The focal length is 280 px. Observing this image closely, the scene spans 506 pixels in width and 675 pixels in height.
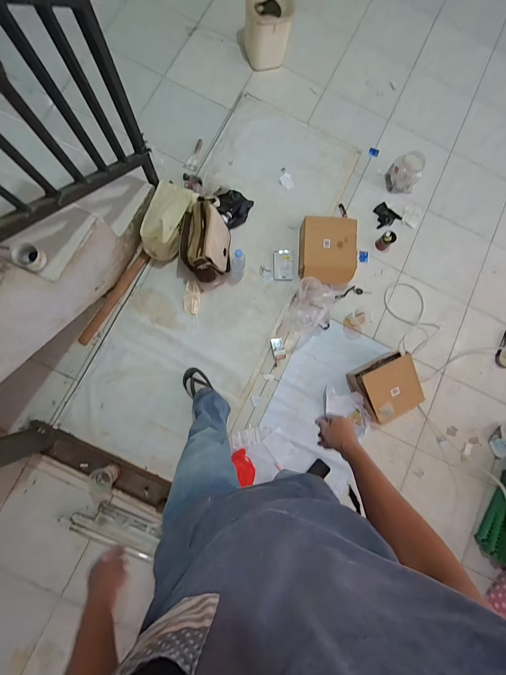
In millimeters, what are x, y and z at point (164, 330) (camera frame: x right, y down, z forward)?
(-421, -35, 1333)

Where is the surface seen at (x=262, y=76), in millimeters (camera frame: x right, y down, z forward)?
(49, -1410, 1511)

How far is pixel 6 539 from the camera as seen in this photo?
3.819 ft

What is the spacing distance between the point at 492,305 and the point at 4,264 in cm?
209.0

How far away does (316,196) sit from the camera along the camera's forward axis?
4.901 feet

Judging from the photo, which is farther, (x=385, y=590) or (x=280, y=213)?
(x=280, y=213)

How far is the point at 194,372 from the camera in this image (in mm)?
1289

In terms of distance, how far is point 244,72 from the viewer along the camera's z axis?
1.518 m

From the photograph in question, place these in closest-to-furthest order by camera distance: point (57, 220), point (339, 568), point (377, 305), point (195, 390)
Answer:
point (339, 568)
point (57, 220)
point (195, 390)
point (377, 305)

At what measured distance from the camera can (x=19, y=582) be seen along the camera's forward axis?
1.171 metres

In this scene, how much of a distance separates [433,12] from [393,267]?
1.545 meters

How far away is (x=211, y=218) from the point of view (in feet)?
3.882

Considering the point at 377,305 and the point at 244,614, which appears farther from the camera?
the point at 377,305

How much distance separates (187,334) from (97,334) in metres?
0.416

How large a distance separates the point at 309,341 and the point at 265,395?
33.9 cm

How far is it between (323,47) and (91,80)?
1434mm

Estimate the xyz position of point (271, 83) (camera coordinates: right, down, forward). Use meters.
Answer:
(0.102, -1.382, 1.523)

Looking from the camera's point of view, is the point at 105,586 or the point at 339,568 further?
the point at 105,586

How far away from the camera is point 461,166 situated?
1.547 metres

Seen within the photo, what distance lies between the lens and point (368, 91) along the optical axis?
1.586 m

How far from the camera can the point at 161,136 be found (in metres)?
1.369

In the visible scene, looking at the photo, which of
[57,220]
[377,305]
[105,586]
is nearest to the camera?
[105,586]

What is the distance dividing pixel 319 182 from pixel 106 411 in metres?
1.580
